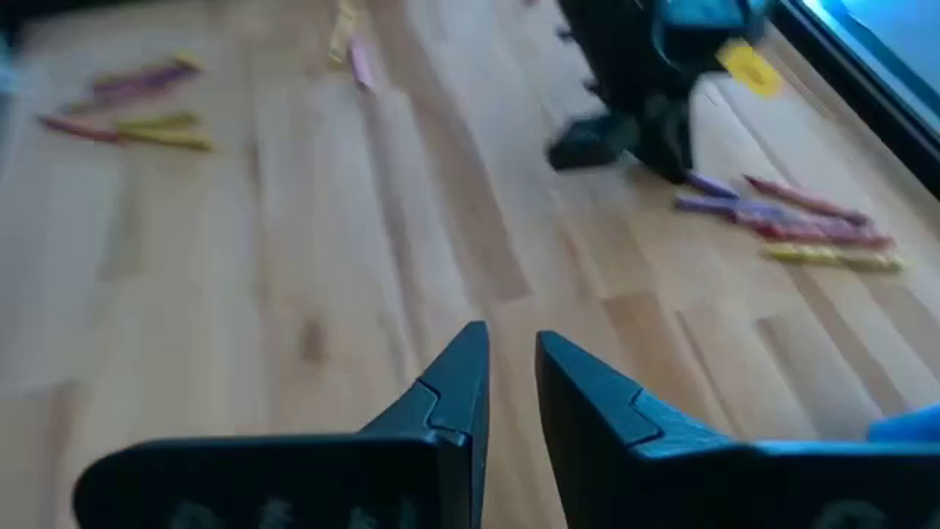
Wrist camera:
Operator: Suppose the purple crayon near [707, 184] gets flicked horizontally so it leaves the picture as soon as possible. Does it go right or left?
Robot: right
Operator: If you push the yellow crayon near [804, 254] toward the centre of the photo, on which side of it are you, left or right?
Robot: right
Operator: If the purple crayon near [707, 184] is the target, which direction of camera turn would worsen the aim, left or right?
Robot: left
